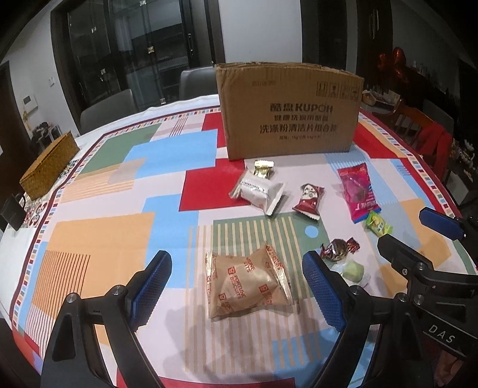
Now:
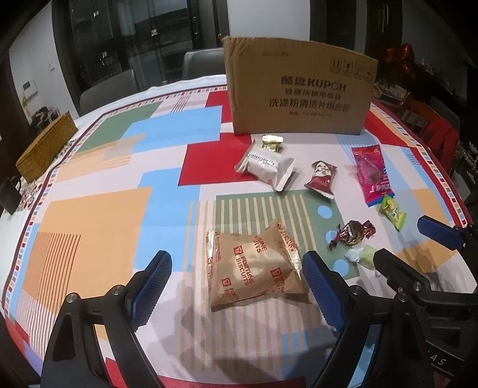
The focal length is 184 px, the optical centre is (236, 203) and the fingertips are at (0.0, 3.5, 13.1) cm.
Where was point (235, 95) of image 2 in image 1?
[228, 124]
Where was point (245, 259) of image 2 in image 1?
[237, 277]
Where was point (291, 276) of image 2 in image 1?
[277, 291]
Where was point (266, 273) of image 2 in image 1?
[256, 289]
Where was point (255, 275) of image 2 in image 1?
[246, 290]
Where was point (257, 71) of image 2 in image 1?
[247, 101]
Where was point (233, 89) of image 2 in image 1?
[226, 119]
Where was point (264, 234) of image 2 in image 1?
[254, 256]
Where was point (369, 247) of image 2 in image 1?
[353, 262]
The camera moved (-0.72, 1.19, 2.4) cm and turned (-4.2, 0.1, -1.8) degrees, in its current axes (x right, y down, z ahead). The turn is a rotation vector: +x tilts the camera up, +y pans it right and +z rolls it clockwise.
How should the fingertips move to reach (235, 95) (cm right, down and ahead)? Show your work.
Match in image 1: (228, 124)
Lens distortion: too large to triangulate
Depth by eye ≈ 21.5 cm
Right of the camera ≈ -0.2 cm
Down from the camera ≈ -14.4 cm
Offset = (right, down, depth) - fingertips = (-0.2, -14.4, 21.5) - (0.0, 3.5, 13.1) = (-0.2, -17.9, 8.4) cm
Between the fingers? no
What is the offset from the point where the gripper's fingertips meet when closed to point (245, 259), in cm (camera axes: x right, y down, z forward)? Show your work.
Match in image 1: (237, 277)
Lens distortion: small
Without the rotation = (237, 277) rotated by (4.2, -0.1, 1.8) degrees = (235, 262)
Shift in x = 235 - 245 = -10 px
Pixels from centre = 235 - 236 = -1 px
Depth = (focal length * move right - pixels from centre * move ahead) / shift = (184 * (-0.72) - (-1) * 2.4) / (-10) = (-132.48 - (-2.4)) / (-10) = -130.08 / (-10) = 13.0 cm
Right of the camera = (x - centre x) * depth / focal length = (245 - 236) * 13.0 / 184 = 0.6 cm
Down from the camera = (y - centre y) * depth / focal length = (259 - 203) * 13.0 / 184 = 4.0 cm
Offset = (right, down, depth) - fingertips = (0.6, 4.0, 13.0) - (0.0, 3.5, 13.1) = (0.6, 0.5, -0.1) cm
Between the fingers? yes
